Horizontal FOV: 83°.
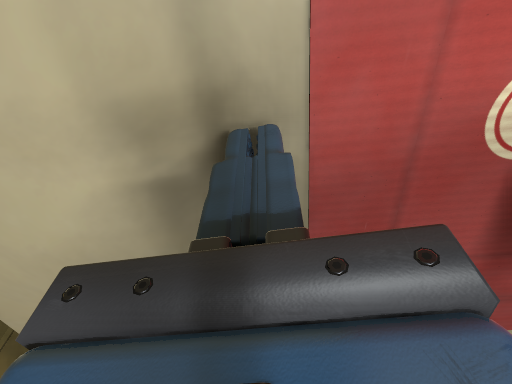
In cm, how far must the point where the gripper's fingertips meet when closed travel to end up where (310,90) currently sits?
4.3

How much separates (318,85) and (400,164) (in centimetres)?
7.6

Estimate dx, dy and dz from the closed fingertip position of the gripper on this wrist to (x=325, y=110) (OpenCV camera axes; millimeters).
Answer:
(37, -23, 8)

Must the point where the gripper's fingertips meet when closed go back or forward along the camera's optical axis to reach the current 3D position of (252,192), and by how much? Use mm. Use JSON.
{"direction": "back", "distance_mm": 49}

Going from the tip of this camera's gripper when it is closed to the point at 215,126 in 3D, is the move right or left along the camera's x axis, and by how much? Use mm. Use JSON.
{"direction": "left", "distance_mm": 25}

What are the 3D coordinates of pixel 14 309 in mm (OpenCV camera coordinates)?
(-247, 120, 297)

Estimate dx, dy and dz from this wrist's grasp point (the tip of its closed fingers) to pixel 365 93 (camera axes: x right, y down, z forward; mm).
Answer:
(57, -31, 2)

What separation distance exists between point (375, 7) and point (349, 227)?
14.0 centimetres

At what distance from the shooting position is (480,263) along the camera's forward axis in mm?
243

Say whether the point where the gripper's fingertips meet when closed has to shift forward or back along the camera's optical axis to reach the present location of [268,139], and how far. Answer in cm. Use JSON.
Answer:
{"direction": "back", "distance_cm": 2.3}

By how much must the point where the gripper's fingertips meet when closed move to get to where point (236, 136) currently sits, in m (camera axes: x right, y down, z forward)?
(-0.010, -0.004, -0.015)

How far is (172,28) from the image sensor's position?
5.46 inches

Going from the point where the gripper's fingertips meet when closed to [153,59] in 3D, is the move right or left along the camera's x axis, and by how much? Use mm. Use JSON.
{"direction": "left", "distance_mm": 53}

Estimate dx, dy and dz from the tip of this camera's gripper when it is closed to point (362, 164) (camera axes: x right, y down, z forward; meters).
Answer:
(0.066, 0.004, 0.030)

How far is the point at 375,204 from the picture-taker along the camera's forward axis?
0.665 ft

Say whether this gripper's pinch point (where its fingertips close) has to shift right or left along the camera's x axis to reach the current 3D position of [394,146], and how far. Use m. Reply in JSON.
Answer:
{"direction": "right", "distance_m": 0.082}

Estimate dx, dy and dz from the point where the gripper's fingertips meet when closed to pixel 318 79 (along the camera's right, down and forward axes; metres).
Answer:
(0.031, -0.037, -0.002)

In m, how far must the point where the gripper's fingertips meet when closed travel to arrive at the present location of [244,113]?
0.027

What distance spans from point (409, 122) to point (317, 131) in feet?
0.170

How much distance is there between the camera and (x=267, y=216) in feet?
0.295
